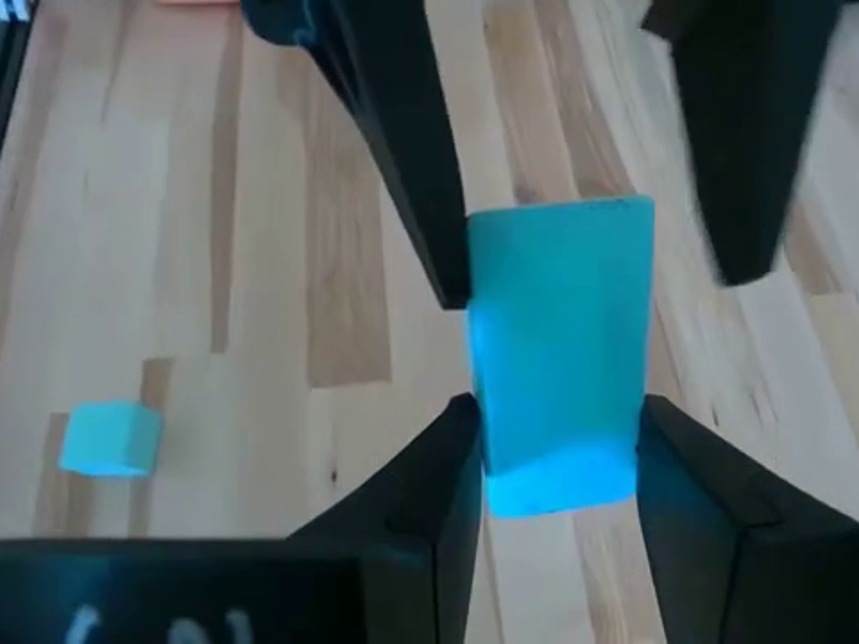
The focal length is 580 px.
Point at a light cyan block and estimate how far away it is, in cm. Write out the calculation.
Pixel: (561, 256)
Edges: (471, 356), (643, 356)
Apparent span = 643 - 471 = 172 px
Physical span ≈ 2.8 cm
Depth = focal length * physical span / apparent span = 580 * 2.8 / 172 = 9.4 cm
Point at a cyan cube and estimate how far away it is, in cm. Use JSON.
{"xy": [115, 428], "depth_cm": 27.5}
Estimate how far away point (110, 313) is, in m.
0.327
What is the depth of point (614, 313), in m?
0.092
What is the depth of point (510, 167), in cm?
39.6
